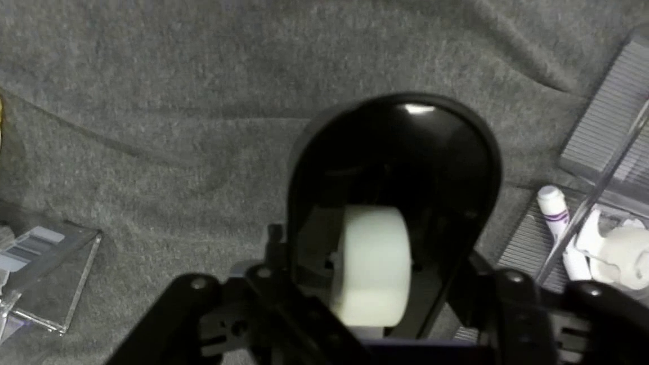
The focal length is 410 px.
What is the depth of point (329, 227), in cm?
14.3
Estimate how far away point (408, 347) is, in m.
0.095
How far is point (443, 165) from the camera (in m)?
0.133
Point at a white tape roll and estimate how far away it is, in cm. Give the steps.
Position in the image: (372, 279)
Edges: (367, 326), (378, 206)
Size in pixels = √((378 − 367)² + (326 − 206)²) = 121 px
True size ≈ 4.3 cm
Distance from the camera = focal length × true size / size in pixels = 410 × 4.3 / 121 = 14.6 cm
